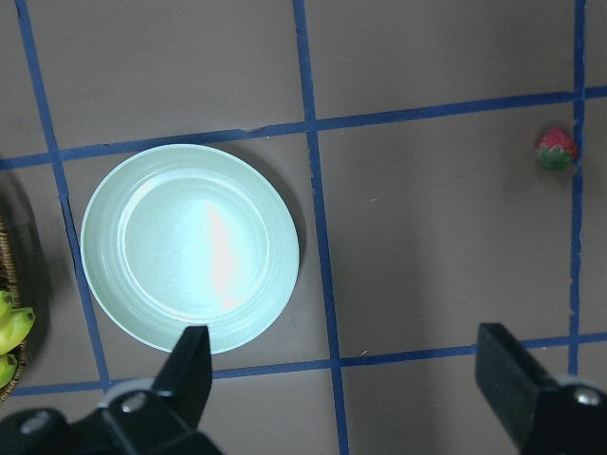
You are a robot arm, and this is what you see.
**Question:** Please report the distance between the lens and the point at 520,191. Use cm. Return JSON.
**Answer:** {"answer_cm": 41}

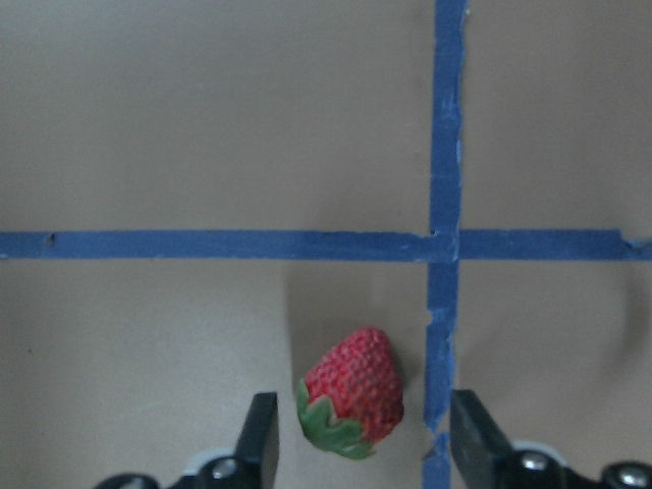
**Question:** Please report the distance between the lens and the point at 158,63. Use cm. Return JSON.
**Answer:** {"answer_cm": 16}

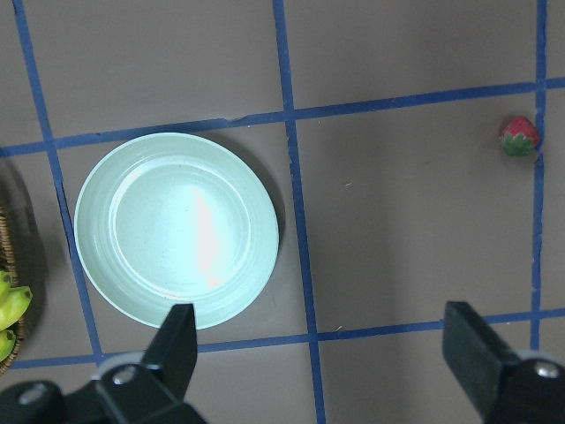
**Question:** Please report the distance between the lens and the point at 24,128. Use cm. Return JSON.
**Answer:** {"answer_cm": 40}

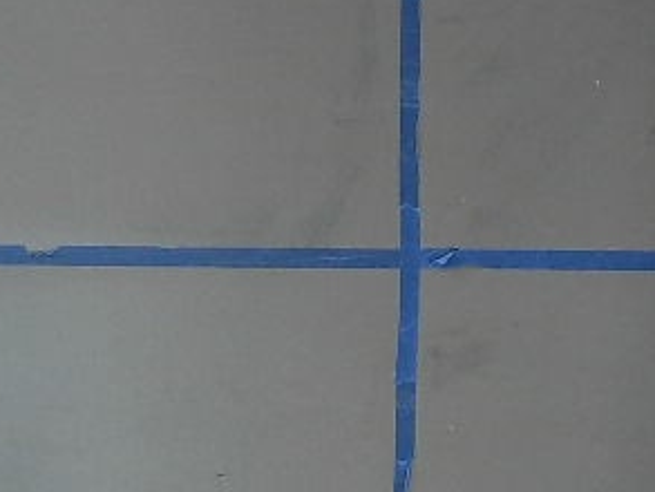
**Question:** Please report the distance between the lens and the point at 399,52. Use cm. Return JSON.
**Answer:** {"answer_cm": 52}

